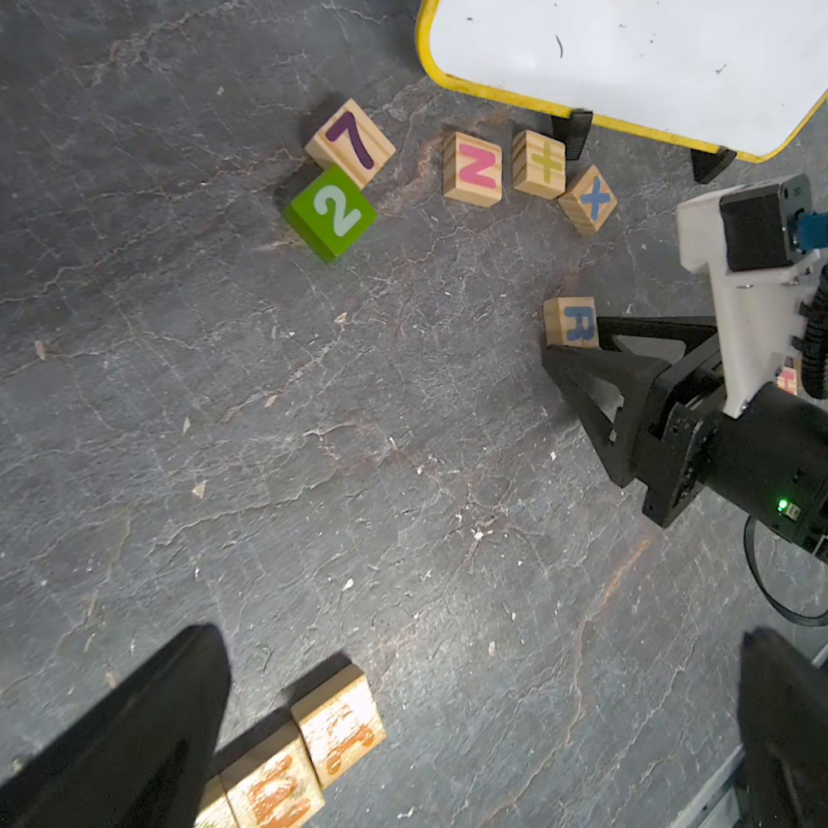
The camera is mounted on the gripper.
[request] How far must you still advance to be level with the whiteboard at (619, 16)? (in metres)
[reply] 0.270 m.
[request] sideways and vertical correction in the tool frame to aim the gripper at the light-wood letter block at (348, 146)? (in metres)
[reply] You'd move 0.059 m to the left and 0.053 m up.
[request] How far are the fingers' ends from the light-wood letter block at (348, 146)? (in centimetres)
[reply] 21.8 cm away.
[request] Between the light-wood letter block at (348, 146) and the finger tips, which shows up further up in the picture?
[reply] The light-wood letter block at (348, 146) is further up in the picture.
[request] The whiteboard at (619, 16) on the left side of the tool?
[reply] no
